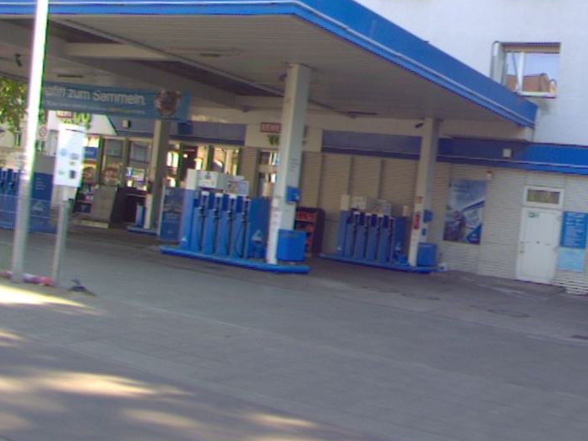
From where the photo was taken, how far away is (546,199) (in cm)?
2219

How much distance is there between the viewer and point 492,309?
15775mm

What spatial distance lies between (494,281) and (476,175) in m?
3.17

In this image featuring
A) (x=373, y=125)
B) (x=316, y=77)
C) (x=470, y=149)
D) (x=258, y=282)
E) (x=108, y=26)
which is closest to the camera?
(x=258, y=282)

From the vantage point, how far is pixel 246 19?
585 inches

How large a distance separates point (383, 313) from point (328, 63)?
658cm

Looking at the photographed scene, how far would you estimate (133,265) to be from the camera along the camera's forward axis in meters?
16.3

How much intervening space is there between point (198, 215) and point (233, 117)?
960cm

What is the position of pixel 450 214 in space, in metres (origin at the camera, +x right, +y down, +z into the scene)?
(4.54, -0.18, 23.85)

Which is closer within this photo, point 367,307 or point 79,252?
point 367,307

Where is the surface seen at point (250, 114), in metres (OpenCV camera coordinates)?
(-1.28, -3.32, 28.16)

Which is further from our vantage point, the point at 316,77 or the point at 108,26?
the point at 316,77

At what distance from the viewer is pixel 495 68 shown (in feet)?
69.4

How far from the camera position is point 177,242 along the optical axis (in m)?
20.8

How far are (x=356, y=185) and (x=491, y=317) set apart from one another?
11718mm

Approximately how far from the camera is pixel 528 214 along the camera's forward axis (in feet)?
73.7

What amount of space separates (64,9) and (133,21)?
1.16 m

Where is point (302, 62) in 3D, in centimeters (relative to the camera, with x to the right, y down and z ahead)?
(23, -320, 1799)

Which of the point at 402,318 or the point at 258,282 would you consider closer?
the point at 402,318

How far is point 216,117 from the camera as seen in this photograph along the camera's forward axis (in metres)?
29.0

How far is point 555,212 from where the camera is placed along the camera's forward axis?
22003 mm

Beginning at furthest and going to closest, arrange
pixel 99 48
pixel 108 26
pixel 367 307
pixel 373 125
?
pixel 373 125, pixel 99 48, pixel 108 26, pixel 367 307

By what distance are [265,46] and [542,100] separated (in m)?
9.02
